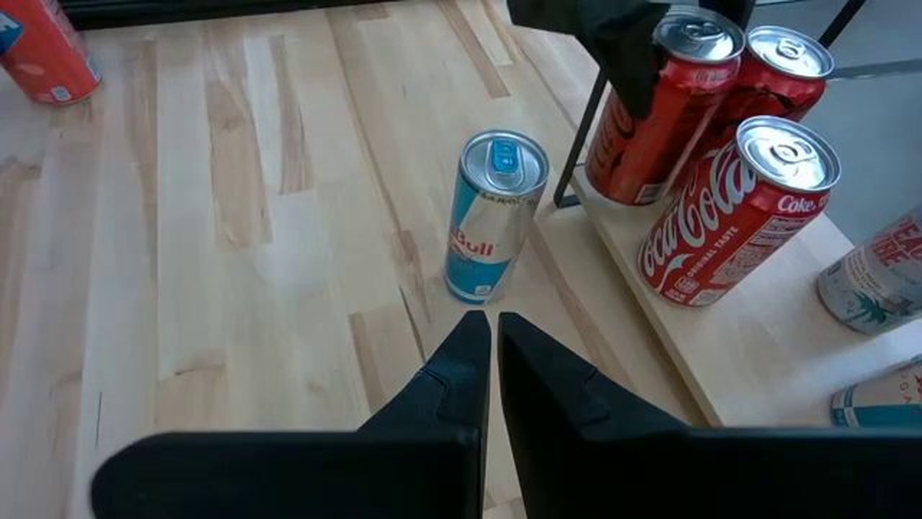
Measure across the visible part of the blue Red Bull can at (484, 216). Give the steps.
Actual size: about 4.7 cm
Edge pixels: (453, 212), (530, 223)
Size in pixels = sqrt((530 - 453)^2 + (223 - 212)^2) = 78 px
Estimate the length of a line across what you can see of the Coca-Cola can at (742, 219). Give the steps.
Actual size: about 6.2 cm
Edge pixels: (697, 168), (771, 252)
Size in pixels = sqrt((771 - 697)^2 + (252 - 168)^2) = 112 px
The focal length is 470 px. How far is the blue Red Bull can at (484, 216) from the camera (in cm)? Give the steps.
Distance from the camera = focal length * actual size / size in pixels = 470 * 4.7 / 78 = 28.3 cm
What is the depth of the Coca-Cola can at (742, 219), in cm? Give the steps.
Distance from the camera = focal length * actual size / size in pixels = 470 * 6.2 / 112 = 26.0 cm
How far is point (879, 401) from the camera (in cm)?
26.2
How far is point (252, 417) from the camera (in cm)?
30.6
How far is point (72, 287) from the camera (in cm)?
34.3
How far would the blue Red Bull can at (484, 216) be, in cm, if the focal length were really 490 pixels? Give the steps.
Distance from the camera = focal length * actual size / size in pixels = 490 * 4.7 / 78 = 29.5 cm
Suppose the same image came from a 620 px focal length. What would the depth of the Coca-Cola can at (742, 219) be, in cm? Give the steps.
Distance from the camera = focal length * actual size / size in pixels = 620 * 6.2 / 112 = 34.3 cm
